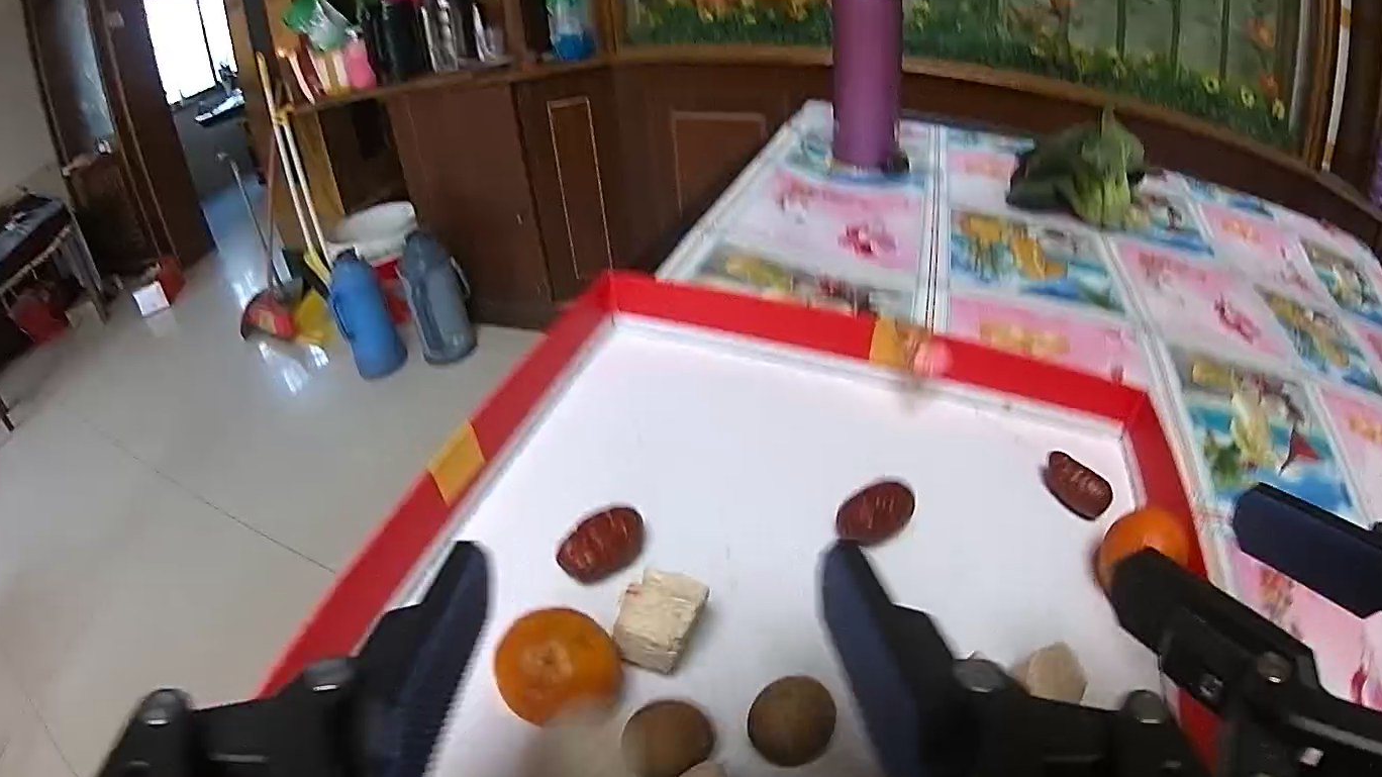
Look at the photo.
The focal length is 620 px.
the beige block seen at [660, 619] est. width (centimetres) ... 2.2
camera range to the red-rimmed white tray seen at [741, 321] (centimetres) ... 27.9
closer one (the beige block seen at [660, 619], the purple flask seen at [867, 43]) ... beige block
